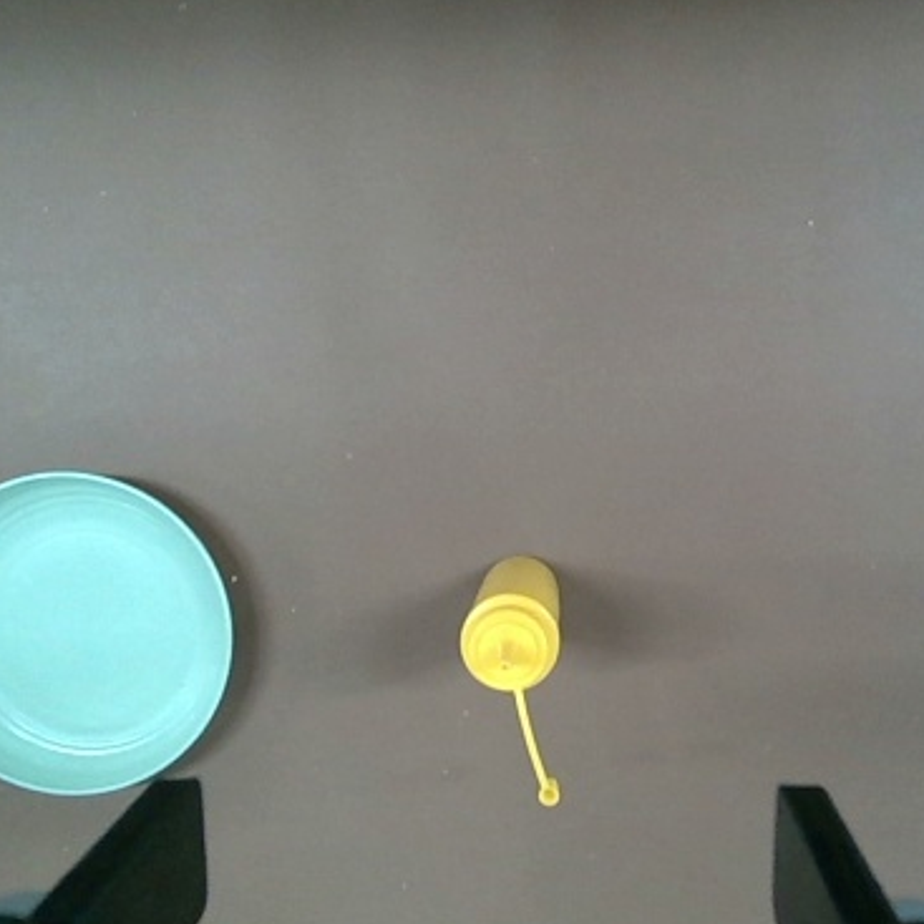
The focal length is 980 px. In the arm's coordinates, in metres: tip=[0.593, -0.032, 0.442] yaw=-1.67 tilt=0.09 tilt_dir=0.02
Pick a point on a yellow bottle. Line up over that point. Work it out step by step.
Yellow bottle: at (509, 623)
Where the gripper would land: (546, 530)
Offset right in the image ≈ -0.015 m
Offset up in the image ≈ -0.029 m
Image right, in the arm's axes = (cos(yaw), sin(yaw)) = (cos(-1.67), sin(-1.67)) = (-0.099, -0.995)
Image up, in the arm's axes = (-sin(yaw), cos(yaw)) = (0.995, -0.099)
Move = offset right * image right + offset up * image up = -0.015 * (-0.099, -0.995) + (-0.029) * (0.995, -0.099) = (-0.027, 0.018) m
Target = tip + move = (0.593, -0.032) + (-0.027, 0.018) = (0.566, -0.014) m
Length of the move = sqrt((-0.027)^2 + 0.018^2) = 0.032 m
Lined up before moving (within 0.02 m)? 0.032 >= 0.02, so no
